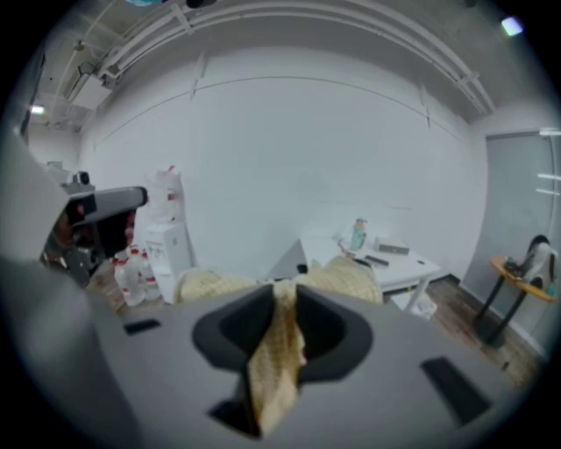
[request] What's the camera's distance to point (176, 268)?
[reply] 0.983 m.
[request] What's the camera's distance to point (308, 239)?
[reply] 1.056 m.
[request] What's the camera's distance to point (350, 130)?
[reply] 0.908 m.
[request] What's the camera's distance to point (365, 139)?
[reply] 0.917 m.
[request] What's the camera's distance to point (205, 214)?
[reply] 1.106 m.
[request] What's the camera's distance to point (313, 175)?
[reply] 1.006 m.
